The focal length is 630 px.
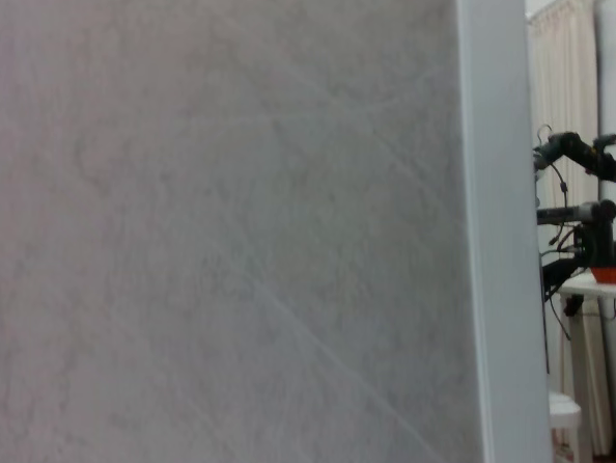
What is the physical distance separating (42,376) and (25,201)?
13.1cm

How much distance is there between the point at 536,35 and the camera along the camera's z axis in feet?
10.53

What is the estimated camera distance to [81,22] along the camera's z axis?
0.49 meters

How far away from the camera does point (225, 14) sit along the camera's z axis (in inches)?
19.81

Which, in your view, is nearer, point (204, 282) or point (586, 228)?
point (204, 282)

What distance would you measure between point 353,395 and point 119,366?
185mm

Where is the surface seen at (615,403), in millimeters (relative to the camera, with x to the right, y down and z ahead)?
(1352, 755, 2772)

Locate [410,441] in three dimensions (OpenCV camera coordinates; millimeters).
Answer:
(84, 173, 520)

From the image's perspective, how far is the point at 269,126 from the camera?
1.661 ft

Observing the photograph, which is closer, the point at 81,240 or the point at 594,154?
the point at 81,240

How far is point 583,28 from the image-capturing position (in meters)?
2.90

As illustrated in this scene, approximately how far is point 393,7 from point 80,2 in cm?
24.8

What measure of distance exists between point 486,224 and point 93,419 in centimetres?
34.8

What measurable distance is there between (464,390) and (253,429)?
0.583 feet

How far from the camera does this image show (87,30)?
0.49 meters

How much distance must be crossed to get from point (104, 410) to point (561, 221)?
153.8cm

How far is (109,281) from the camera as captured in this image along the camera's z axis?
19.04 inches

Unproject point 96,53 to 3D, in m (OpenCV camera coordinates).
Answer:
(-0.161, -0.136, 0.487)

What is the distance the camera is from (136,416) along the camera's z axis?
485 mm

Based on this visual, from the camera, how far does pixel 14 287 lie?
47.3 centimetres
